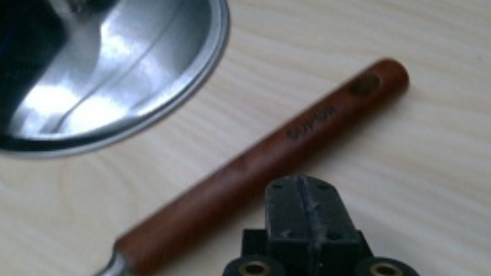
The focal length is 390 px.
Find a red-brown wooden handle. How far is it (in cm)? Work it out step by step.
Location: (257, 170)
Edge pixels: (128, 262), (405, 67)
Size in pixels = sqrt((405 - 128)^2 + (262 - 67)^2) = 339 px
Physical size ≈ 12.6 cm
Depth = focal length * physical size / size in pixels = 390 * 12.6 / 339 = 14.5 cm
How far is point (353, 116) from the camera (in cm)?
14.6
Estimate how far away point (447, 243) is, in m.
0.129
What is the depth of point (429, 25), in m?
0.181
